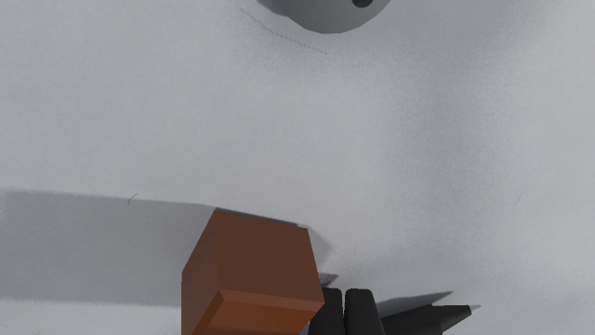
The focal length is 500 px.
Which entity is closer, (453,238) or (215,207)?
(215,207)

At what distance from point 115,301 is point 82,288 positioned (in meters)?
0.010

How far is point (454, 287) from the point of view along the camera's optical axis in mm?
157

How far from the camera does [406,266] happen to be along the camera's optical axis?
0.145 m

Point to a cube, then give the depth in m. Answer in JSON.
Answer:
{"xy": [249, 279], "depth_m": 0.103}

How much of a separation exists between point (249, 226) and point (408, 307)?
0.237 feet

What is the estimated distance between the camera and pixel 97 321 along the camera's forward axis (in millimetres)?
137

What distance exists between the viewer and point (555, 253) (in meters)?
0.153

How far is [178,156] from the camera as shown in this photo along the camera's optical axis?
0.339 ft

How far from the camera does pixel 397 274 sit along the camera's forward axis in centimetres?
14.6

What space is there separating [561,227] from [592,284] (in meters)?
0.042

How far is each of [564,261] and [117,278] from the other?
0.435 ft

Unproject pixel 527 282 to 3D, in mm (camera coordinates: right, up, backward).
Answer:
(74, -37, -162)

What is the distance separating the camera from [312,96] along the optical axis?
99mm

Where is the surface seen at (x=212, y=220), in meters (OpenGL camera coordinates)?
(-0.019, -0.012, -0.113)

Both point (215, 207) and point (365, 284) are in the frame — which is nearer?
point (215, 207)

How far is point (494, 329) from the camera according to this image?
0.181 metres

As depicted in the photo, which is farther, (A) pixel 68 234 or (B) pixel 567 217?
(B) pixel 567 217
